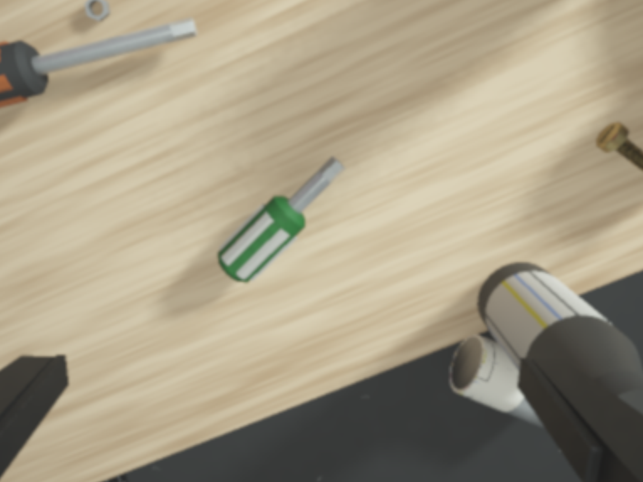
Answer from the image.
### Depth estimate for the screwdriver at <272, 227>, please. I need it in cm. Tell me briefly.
Depth: 27.3 centimetres.

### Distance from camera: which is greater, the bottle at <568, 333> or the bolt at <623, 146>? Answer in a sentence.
That's the bolt.

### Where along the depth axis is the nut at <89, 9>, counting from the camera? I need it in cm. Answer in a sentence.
It's 25.8 centimetres away.

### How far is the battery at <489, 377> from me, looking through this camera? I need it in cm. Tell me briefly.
Looks like 29.2 centimetres.

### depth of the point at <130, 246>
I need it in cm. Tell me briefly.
Roughly 29.6 centimetres from the viewpoint.

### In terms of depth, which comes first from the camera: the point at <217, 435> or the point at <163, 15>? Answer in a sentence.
It's the point at <163, 15>.

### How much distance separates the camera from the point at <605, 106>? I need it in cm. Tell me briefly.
Estimated at 28.5 centimetres.

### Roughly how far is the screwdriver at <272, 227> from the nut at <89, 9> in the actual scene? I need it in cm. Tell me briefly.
Around 13.2 centimetres.

